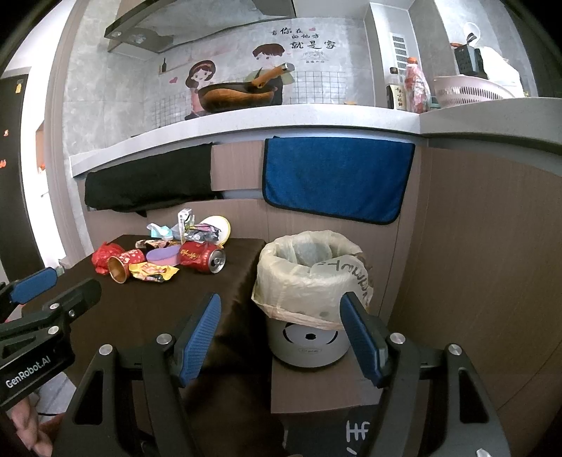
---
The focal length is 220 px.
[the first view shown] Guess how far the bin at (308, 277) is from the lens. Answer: 37.9 centimeters
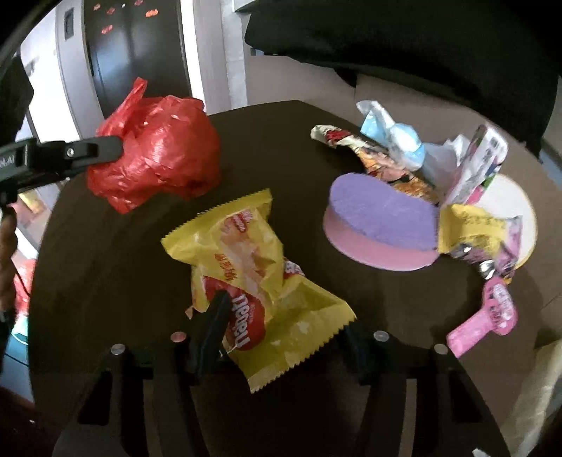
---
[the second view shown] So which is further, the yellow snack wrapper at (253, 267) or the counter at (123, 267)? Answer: the counter
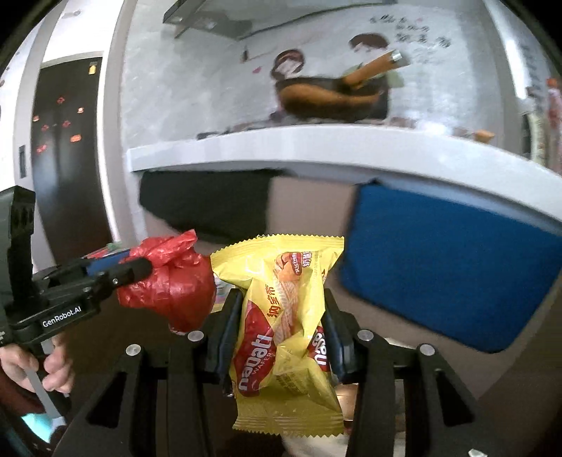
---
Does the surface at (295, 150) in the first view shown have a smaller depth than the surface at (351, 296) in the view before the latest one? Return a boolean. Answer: false
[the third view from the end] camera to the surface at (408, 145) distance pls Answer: 44.0 centimeters
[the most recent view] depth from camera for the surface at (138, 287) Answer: 15.7 centimeters
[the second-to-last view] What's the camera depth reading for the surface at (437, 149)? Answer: 15.0 centimeters
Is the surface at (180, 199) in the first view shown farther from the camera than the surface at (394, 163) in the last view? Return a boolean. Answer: true
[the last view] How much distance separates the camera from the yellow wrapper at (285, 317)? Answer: 10.2 centimeters
